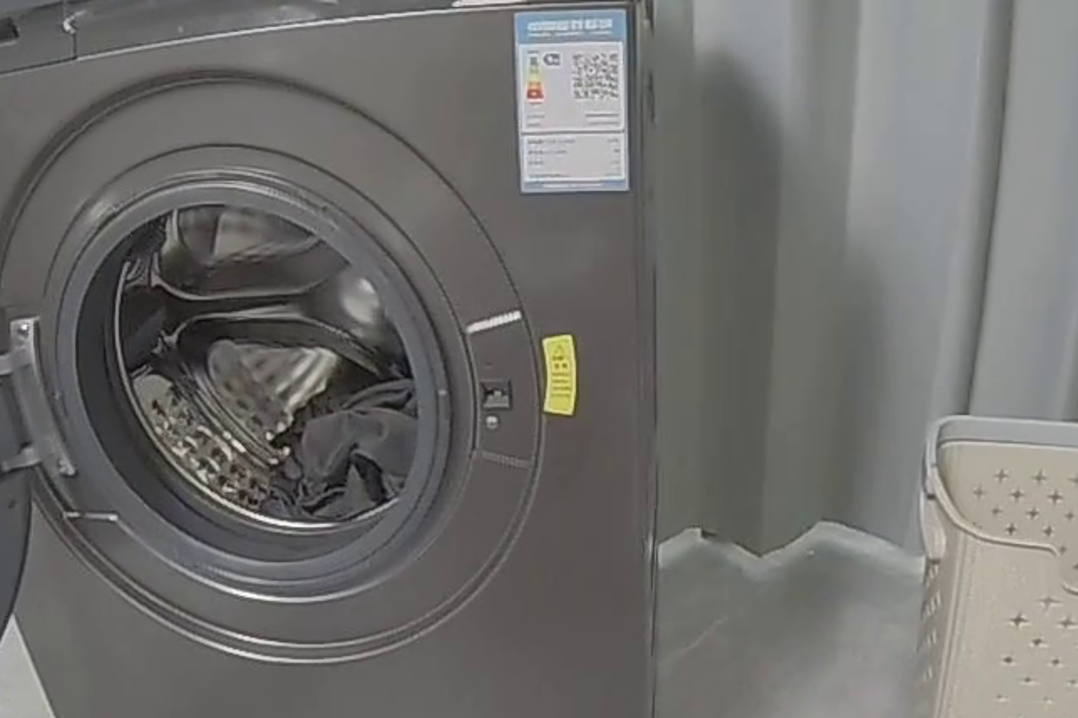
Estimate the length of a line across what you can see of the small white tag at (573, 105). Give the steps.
True size ≈ 11.1 cm
Edge pixels: (570, 11), (576, 190)
Size in the image = √((576 − 570)² + (190 − 11)²) = 179 px
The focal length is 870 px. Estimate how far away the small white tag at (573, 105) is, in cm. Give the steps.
Distance from the camera = focal length × true size / size in the image = 870 × 11.1 / 179 = 53.9 cm
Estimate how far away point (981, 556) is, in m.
0.650
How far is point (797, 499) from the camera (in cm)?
129.7
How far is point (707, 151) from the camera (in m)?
1.089
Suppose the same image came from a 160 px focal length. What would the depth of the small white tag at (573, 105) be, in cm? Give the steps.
Distance from the camera = focal length × true size / size in the image = 160 × 11.1 / 179 = 9.9 cm
